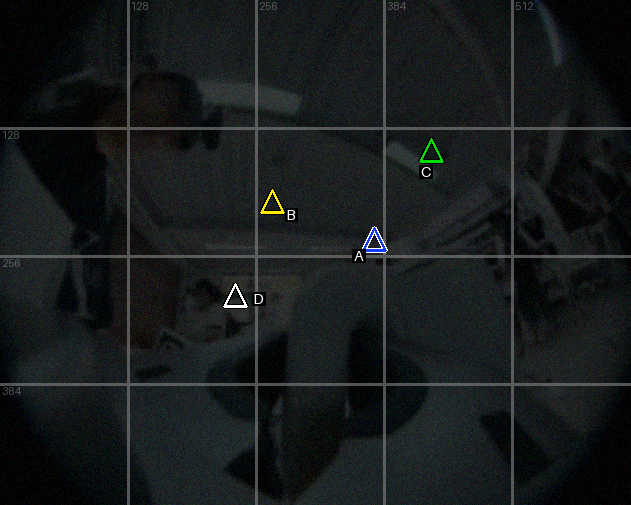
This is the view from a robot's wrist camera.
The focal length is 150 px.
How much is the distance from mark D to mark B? 3.31 m
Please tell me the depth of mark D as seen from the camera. 4.15 m
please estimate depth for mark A 3.97 m
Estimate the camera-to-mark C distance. 1.74 m
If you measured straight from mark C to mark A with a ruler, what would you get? 2.58 m
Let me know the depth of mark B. 2.44 m
